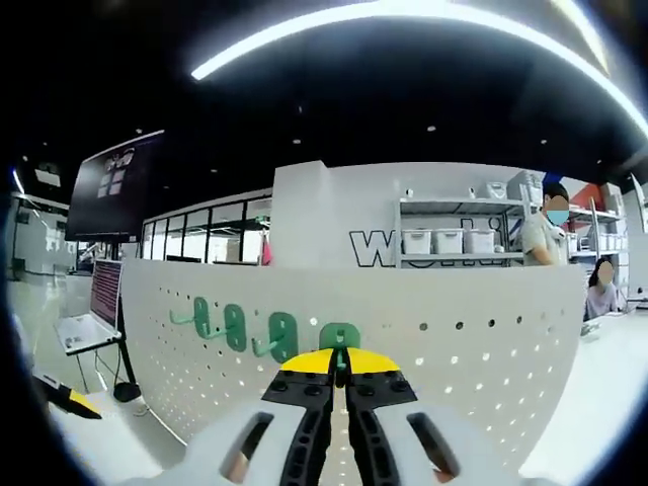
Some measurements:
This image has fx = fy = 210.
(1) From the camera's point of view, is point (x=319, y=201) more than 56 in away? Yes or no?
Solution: Yes.
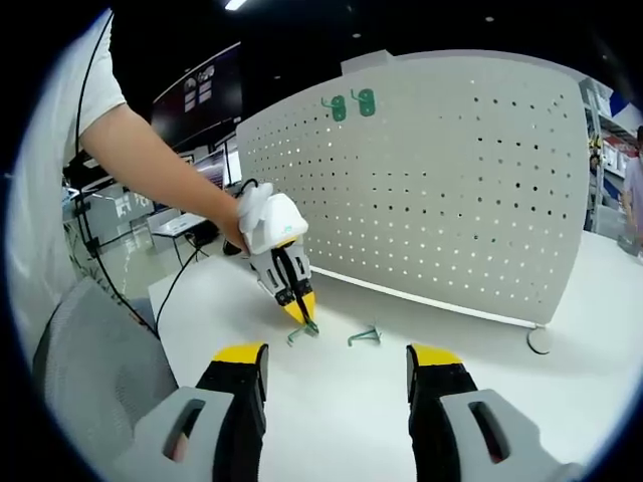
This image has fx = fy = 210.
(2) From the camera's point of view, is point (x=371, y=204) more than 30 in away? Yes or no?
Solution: No.
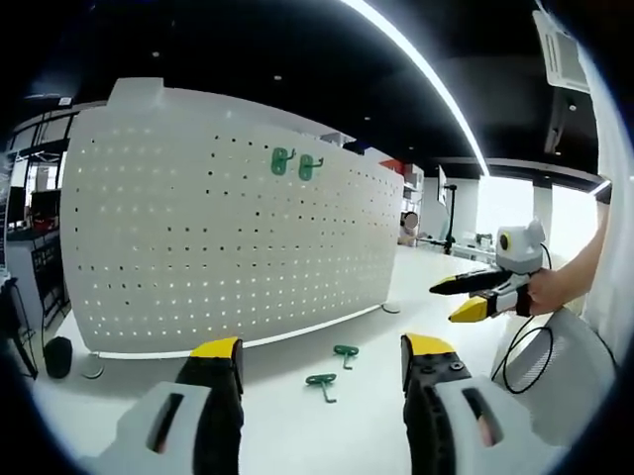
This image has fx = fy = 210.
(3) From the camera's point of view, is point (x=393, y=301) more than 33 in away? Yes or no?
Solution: No.
